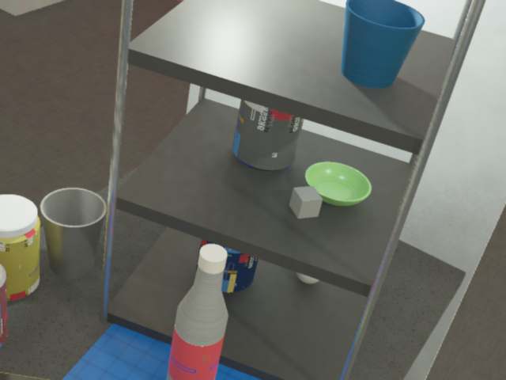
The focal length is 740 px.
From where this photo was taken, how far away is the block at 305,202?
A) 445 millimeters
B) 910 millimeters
B
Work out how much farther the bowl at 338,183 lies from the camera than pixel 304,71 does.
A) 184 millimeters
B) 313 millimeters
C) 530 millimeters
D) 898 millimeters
A
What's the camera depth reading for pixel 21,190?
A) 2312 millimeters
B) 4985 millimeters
A
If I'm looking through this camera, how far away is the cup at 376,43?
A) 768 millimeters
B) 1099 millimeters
A
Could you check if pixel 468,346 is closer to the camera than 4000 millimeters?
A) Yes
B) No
A
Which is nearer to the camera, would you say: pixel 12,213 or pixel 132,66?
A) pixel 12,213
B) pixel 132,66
A
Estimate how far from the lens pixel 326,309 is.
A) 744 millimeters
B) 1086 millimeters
B
